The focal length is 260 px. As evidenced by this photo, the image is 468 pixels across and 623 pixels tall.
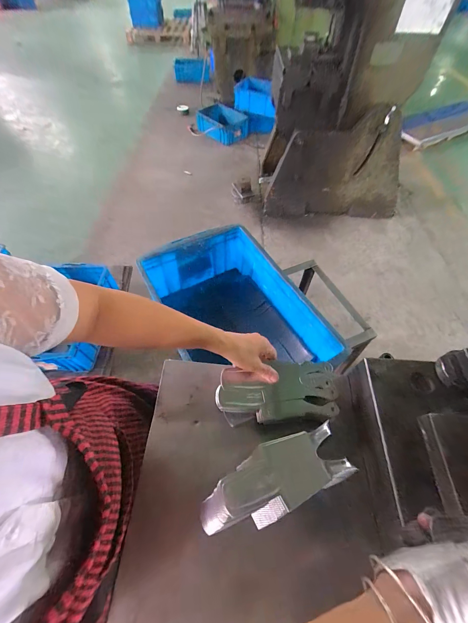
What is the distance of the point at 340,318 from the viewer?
1355 mm

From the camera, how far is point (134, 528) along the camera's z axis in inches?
14.42

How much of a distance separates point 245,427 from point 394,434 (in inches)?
8.65

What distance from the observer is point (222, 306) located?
0.737 m

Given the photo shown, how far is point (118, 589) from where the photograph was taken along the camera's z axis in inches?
12.98

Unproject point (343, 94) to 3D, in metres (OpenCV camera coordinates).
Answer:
(0.603, -1.197, 1.428)

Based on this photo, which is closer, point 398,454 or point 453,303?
point 398,454

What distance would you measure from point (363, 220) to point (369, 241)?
22.0 centimetres

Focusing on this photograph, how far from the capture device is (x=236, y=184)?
200.5 cm

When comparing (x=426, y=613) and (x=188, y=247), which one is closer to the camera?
(x=426, y=613)

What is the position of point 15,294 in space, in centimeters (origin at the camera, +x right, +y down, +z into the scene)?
(-18.3, -1.4, 21.8)

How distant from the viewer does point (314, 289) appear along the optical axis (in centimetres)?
149.4

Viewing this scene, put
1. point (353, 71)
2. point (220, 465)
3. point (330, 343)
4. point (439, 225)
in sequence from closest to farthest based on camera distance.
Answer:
point (220, 465) < point (330, 343) < point (353, 71) < point (439, 225)

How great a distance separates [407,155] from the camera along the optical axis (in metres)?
2.208

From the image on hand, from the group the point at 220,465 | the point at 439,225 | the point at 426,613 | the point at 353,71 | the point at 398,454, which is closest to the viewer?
the point at 426,613

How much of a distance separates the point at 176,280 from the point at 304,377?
0.475 metres

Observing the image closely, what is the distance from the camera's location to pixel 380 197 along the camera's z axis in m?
1.765

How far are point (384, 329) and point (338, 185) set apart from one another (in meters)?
0.964

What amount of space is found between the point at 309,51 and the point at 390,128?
58.8cm

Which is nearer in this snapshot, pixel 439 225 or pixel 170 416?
pixel 170 416

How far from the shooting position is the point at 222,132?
7.977 feet

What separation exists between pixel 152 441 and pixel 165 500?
8.5cm

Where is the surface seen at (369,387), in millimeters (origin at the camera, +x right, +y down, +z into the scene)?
(212, 119, 406)
